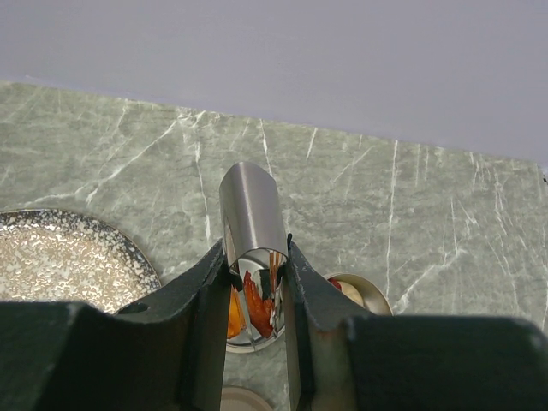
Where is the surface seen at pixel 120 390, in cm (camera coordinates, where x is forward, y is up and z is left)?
(4.6, -2.6, 2.1)

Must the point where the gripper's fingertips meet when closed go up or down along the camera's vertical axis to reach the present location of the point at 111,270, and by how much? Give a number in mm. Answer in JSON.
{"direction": "down", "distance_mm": 51}

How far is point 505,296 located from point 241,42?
0.529 meters

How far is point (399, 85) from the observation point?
0.469m

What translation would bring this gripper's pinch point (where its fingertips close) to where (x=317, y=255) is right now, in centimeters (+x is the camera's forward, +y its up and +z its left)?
(29.9, -4.6, -6.5)

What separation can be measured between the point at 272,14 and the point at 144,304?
14.85 inches

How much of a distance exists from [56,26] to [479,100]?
57.5 cm

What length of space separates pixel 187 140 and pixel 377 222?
0.297 meters

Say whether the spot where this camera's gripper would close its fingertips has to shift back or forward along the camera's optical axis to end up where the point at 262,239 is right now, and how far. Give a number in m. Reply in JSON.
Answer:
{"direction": "back", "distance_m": 0.029}

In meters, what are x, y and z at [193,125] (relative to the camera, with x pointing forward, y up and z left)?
(0.477, 0.117, 0.112)

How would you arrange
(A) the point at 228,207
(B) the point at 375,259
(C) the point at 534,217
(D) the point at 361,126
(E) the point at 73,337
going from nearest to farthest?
1. (E) the point at 73,337
2. (A) the point at 228,207
3. (B) the point at 375,259
4. (D) the point at 361,126
5. (C) the point at 534,217

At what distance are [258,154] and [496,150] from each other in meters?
0.460

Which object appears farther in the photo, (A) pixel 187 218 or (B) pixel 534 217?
(B) pixel 534 217

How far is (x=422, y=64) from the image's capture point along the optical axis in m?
0.437

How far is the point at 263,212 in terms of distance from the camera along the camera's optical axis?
12.7cm

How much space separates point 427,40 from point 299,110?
0.190 meters

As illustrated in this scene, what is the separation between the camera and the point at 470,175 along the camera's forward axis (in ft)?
1.946

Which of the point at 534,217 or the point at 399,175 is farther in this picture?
the point at 534,217

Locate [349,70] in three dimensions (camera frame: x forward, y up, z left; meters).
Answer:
(0.444, 0.182, -0.102)

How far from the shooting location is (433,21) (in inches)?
15.00

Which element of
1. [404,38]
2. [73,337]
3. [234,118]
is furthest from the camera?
[234,118]

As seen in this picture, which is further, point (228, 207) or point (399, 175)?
point (399, 175)

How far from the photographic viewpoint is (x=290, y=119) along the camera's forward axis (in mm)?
523

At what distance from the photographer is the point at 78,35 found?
0.385 metres

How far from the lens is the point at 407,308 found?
1.488ft

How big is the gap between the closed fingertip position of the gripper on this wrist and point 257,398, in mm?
272

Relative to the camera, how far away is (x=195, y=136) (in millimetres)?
471
